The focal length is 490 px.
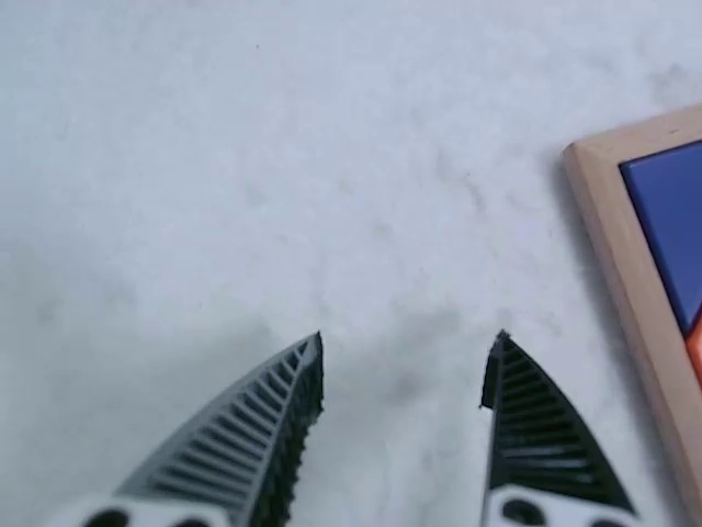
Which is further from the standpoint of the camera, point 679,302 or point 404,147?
point 404,147

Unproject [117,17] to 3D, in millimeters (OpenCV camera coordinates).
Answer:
(-83, -88, 176)

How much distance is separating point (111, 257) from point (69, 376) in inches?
1.56

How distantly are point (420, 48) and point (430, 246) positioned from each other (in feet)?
0.21

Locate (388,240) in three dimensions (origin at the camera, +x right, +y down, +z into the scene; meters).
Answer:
(0.012, -0.008, 0.153)

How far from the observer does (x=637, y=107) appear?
0.491ft

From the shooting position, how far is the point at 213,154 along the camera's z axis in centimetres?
16.4

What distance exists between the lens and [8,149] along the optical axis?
17.4 centimetres

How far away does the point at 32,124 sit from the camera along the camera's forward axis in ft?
0.57

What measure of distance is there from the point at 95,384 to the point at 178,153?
0.259 ft

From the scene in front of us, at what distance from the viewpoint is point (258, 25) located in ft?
0.55

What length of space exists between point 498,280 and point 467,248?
0.01m

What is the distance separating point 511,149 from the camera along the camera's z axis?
0.15 metres

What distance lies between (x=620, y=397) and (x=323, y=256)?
3.71 inches

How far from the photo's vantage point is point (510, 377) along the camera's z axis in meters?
0.10

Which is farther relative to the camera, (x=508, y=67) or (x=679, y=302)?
(x=508, y=67)

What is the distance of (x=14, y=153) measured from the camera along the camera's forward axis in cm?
17.3

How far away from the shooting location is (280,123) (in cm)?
16.3

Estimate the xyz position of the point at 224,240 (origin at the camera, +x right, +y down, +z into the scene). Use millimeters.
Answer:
(-41, -8, 159)

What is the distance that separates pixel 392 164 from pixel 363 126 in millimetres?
16
